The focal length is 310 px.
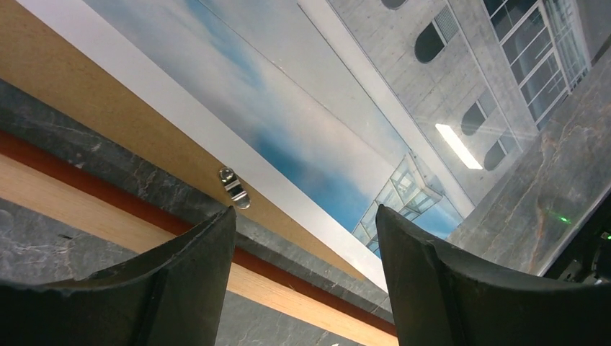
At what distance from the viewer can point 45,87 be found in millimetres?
113

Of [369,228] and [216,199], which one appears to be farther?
[369,228]

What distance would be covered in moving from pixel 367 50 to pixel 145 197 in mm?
128

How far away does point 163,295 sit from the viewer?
72mm

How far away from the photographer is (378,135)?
0.175m

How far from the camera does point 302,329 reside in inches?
7.99

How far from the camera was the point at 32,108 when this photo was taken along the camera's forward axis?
4.55 inches

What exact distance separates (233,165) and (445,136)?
0.130 m

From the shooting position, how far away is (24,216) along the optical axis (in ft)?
0.410

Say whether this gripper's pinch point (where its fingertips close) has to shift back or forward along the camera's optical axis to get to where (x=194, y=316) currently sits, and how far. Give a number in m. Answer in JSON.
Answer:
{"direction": "back", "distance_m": 0.058}

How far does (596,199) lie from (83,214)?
1.325 ft

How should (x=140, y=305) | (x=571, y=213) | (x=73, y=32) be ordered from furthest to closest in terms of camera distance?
(x=571, y=213) → (x=73, y=32) → (x=140, y=305)

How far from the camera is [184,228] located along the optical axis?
144 millimetres

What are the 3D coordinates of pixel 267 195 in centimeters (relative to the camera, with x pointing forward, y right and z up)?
(16.1, -2.2, -1.1)

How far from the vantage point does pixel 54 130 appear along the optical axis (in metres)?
0.120

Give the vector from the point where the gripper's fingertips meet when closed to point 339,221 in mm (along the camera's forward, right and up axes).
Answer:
(35, 19, -10)

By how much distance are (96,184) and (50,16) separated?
6.1 cm

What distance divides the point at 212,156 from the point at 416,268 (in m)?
0.099

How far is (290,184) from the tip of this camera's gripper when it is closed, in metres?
0.022

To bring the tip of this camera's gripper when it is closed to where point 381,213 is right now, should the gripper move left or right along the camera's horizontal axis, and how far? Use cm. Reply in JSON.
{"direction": "right", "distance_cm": 3.4}

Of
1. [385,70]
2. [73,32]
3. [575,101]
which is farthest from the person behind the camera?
[575,101]

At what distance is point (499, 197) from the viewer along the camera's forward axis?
0.788ft

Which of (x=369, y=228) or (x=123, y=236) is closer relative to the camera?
(x=123, y=236)

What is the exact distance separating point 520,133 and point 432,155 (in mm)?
79

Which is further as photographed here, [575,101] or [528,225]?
[528,225]

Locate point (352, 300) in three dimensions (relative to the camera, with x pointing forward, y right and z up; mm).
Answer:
(213, 29, -86)

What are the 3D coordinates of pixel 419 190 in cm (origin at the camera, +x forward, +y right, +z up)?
(20.0, 7.0, -1.0)
